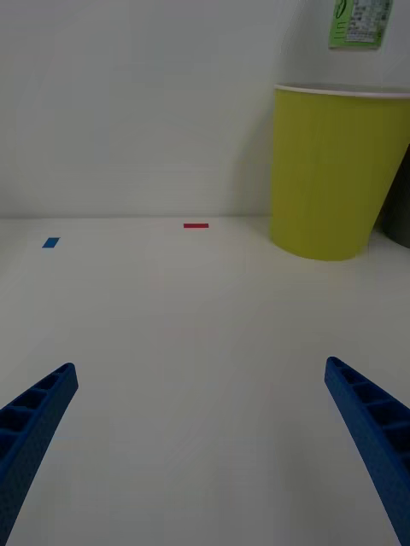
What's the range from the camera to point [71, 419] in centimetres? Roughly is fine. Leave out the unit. 28
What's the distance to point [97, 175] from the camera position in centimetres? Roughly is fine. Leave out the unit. 60
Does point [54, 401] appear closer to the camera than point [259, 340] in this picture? Yes
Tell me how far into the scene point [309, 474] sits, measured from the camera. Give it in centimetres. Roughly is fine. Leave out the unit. 25
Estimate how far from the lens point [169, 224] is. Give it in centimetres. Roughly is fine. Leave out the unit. 62
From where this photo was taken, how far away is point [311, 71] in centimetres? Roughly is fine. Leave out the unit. 54
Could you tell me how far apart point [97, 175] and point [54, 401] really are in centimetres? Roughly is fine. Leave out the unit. 54
